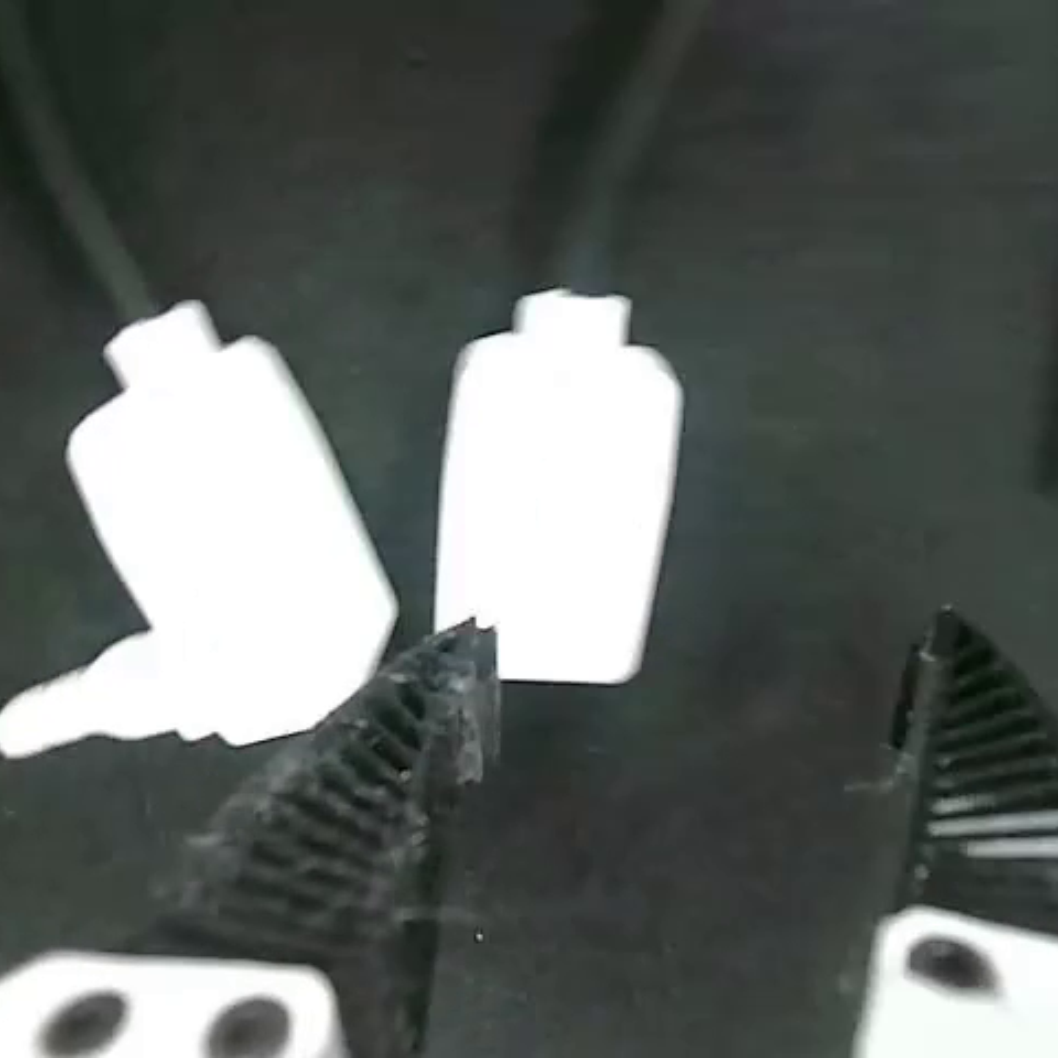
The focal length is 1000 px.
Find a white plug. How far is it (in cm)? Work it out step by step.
Location: (206, 474)
Edges: (96, 528), (395, 607)
Span in pixels = sqrt((395 - 96)**2 + (607 - 528)**2) = 309 px
Real span ~ 4.6 cm
Distance from the camera = focal length * real span / span in pixels = 1000 * 4.6 / 309 = 14.9 cm
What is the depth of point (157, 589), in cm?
15.6
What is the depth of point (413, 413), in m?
0.154
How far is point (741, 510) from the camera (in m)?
0.172
